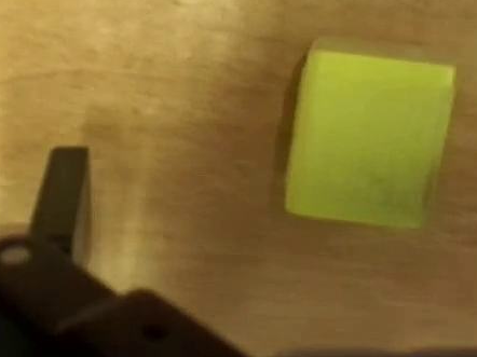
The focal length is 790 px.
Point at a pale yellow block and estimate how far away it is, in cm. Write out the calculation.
Pixel: (369, 140)
Edges: (354, 223), (383, 47)
Apparent size = sqrt((383 - 354)**2 + (223 - 47)**2) = 178 px
Actual size ~ 3.5 cm
Depth = focal length * actual size / apparent size = 790 * 3.5 / 178 = 15.5 cm
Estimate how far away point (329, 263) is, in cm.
19.2
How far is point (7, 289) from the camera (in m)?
0.107
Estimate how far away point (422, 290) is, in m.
0.192
